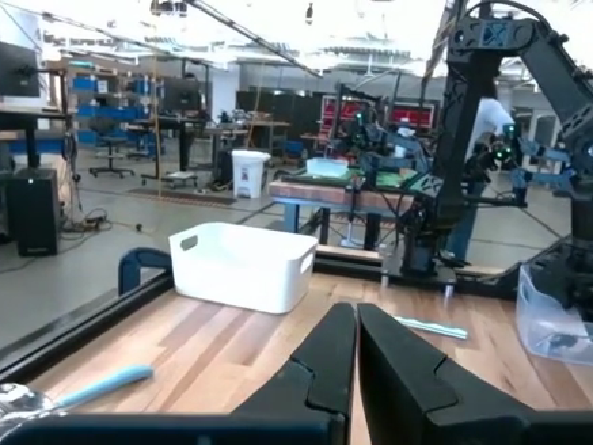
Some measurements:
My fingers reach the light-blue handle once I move 183 mm to the left, 205 mm down and 264 mm forward.
